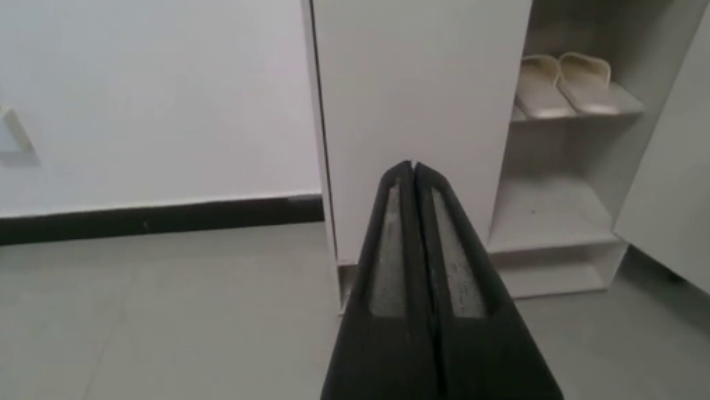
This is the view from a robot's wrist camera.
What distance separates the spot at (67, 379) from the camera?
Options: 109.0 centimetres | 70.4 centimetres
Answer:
70.4 centimetres
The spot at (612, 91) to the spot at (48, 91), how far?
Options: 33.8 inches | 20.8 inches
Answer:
33.8 inches
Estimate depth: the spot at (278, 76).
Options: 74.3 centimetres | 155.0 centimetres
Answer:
74.3 centimetres
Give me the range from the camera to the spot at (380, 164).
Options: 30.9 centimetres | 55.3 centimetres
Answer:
55.3 centimetres
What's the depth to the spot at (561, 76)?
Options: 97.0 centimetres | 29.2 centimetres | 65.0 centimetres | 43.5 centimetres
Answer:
65.0 centimetres
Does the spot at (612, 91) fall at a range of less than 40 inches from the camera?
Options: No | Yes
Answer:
Yes
